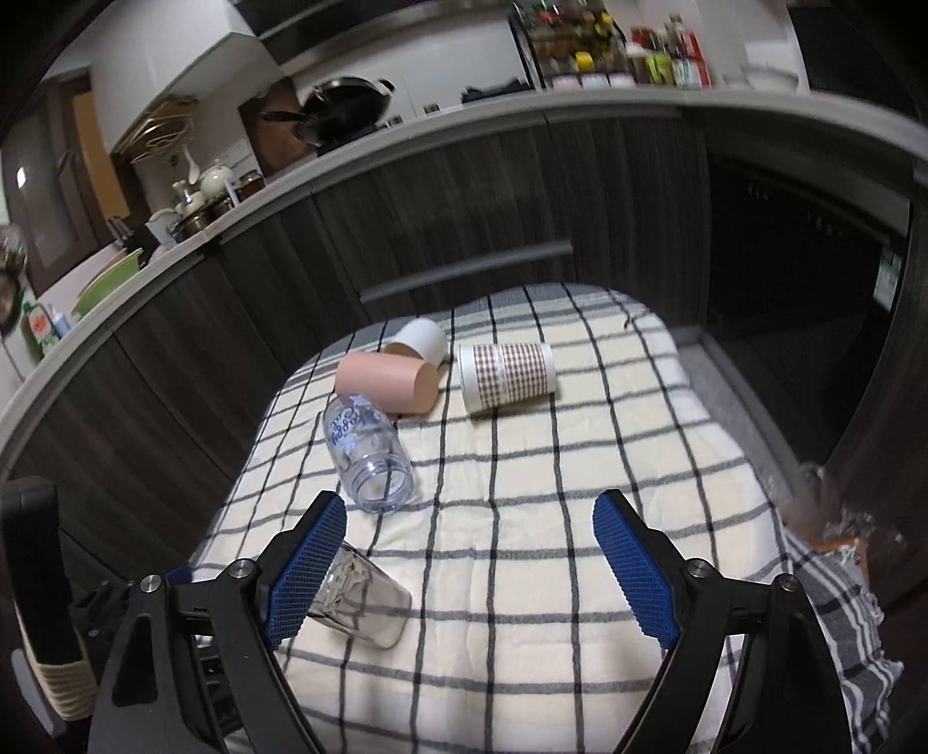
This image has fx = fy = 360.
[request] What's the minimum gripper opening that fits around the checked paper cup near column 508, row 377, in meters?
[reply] 0.060
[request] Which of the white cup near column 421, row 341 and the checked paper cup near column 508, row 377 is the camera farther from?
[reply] white cup
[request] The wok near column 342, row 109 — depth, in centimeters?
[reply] 69.9
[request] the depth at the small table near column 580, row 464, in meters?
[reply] 0.294
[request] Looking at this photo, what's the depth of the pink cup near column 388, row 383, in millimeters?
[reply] 370
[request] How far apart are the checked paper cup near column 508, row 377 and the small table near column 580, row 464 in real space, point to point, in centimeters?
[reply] 10.6
